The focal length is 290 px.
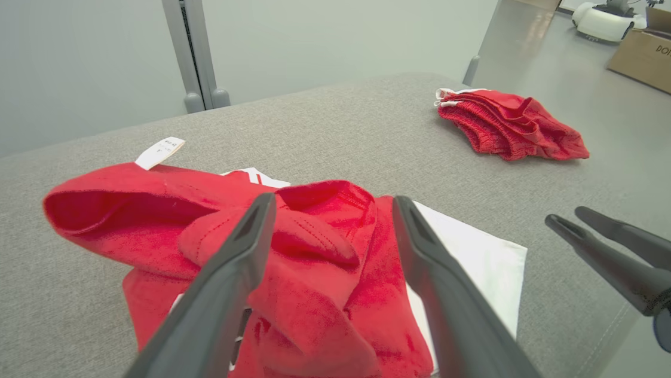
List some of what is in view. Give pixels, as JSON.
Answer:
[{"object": "cardboard box", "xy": [659, 54]}]

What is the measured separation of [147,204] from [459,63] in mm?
1219

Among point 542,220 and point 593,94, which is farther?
point 593,94

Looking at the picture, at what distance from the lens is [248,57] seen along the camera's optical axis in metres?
0.718

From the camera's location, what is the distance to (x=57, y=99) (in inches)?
21.61

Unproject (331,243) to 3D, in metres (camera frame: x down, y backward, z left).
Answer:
(0.031, -0.166, 0.002)

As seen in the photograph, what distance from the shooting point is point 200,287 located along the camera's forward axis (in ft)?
0.221

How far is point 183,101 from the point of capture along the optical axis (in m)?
0.691

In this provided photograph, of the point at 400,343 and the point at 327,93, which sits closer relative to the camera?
the point at 400,343

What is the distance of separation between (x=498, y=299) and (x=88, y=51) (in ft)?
2.531

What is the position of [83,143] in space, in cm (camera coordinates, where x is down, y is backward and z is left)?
(-5.5, -33.1, 30.4)

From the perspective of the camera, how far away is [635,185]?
39.5 cm

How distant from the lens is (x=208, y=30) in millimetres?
632

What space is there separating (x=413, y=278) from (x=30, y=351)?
0.242 metres

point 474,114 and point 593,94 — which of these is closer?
point 474,114

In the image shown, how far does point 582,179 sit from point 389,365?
0.369 meters

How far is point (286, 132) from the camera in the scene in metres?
0.369

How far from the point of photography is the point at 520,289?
0.824ft
